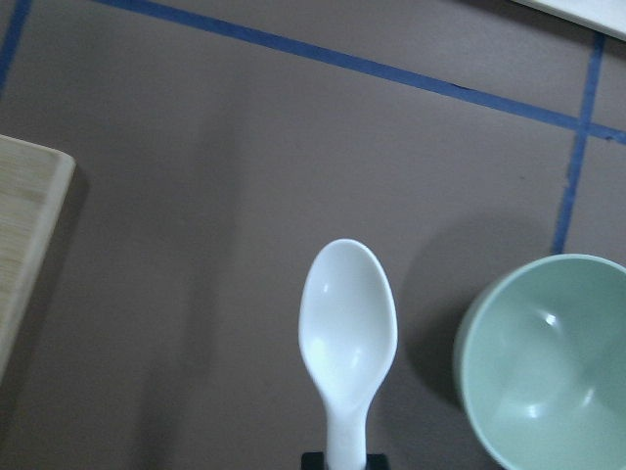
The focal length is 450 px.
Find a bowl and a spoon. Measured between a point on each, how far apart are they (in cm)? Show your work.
Bowl: at (540, 345), depth ≈ 31.6 cm
Spoon: at (348, 327), depth ≈ 16.9 cm
Gap in the image plane ≈ 15.0 cm
Depth gap = 31.6 − 16.9 = 14.7 cm
Straight-line distance = √(gap in the image plane² + depth gap²) = √(15.0² + 14.7²) = 21.0 cm
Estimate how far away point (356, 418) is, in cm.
15.3
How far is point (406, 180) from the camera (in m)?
0.318
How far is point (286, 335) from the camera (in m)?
0.304
